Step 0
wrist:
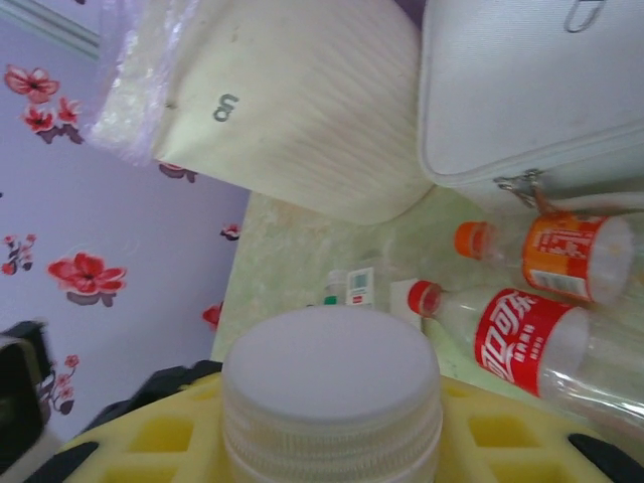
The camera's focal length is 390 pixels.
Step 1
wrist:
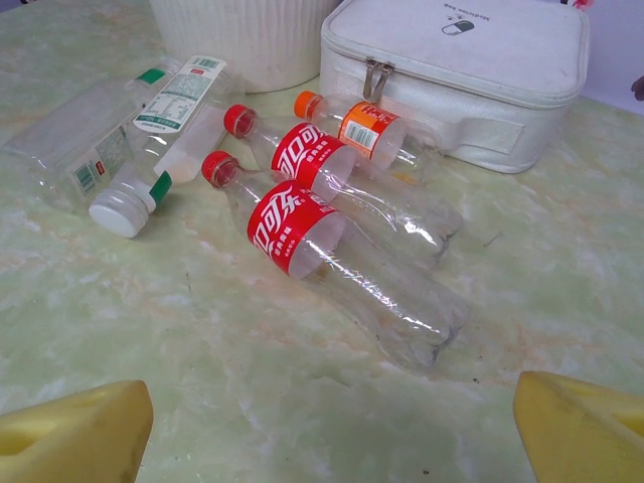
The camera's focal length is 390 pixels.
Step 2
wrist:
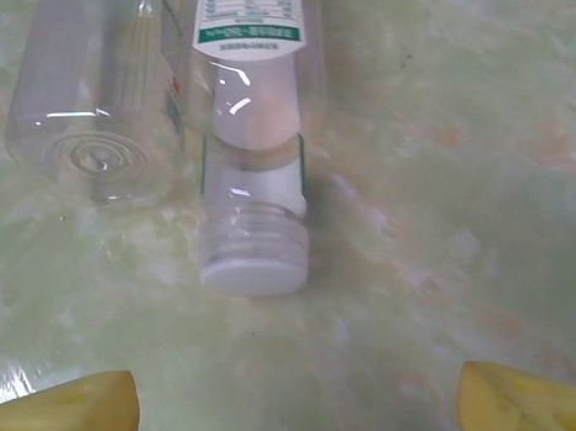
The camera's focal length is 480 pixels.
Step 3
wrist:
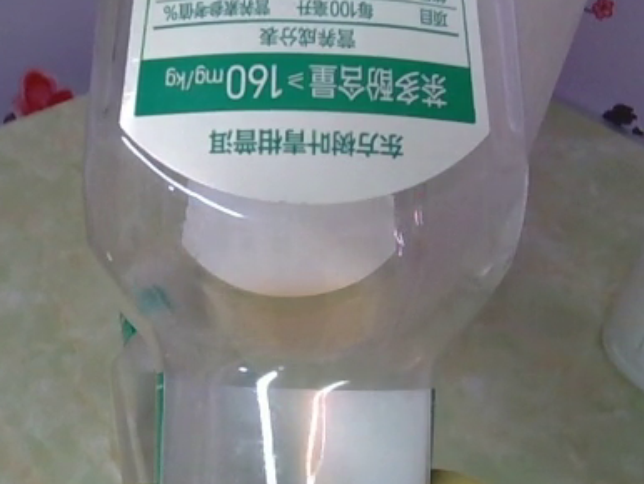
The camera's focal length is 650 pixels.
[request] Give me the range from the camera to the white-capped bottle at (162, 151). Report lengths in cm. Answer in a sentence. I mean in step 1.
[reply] The white-capped bottle at (162, 151) sits 32.6 cm from the camera.
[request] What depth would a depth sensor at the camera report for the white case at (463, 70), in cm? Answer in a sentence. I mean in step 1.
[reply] The white case at (463, 70) has a depth from the camera of 35.0 cm.
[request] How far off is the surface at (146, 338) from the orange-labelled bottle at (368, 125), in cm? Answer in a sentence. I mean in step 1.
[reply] The surface at (146, 338) lies at a distance from the orange-labelled bottle at (368, 125) of about 25.2 cm.
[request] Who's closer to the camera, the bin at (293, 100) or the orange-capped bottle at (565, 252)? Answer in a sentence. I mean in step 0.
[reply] The nearer to the camera, of the bin at (293, 100) and the orange-capped bottle at (565, 252), is the orange-capped bottle.
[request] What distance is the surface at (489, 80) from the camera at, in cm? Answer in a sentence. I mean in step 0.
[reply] The distance between the lens and the surface at (489, 80) is 28.0 cm.
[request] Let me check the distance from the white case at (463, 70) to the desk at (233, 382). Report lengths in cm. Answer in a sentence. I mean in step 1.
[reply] Measured in 3D, the distance from the white case at (463, 70) to the desk at (233, 382) is 32.3 cm.
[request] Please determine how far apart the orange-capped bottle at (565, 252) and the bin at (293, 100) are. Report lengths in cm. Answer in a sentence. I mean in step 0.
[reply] Between the orange-capped bottle at (565, 252) and the bin at (293, 100), the distance is 21.0 cm.
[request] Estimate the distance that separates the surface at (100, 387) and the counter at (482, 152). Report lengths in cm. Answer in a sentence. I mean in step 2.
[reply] The vector from the surface at (100, 387) to the counter at (482, 152) has a length of 20.0 cm.
